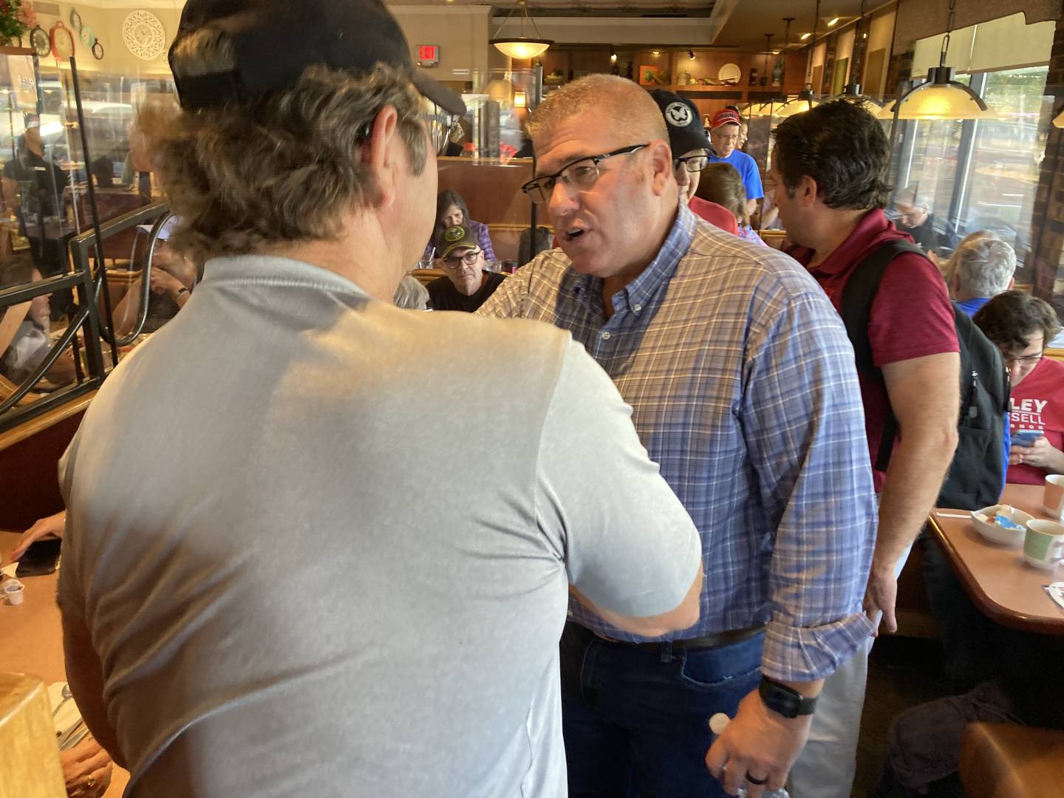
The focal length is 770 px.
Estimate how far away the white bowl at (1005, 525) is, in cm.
212.7
